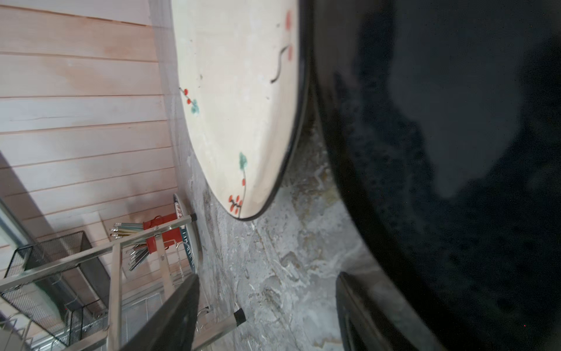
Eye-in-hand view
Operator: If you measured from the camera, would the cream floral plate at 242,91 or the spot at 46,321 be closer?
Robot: the cream floral plate at 242,91
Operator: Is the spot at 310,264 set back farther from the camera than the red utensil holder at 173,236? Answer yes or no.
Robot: no
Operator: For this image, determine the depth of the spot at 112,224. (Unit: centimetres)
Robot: 62.9 centimetres
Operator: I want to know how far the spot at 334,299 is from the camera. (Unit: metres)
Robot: 0.104 metres
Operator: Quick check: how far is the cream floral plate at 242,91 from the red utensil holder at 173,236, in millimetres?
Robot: 601 millimetres
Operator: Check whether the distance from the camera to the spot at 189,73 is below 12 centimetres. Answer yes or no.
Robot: no
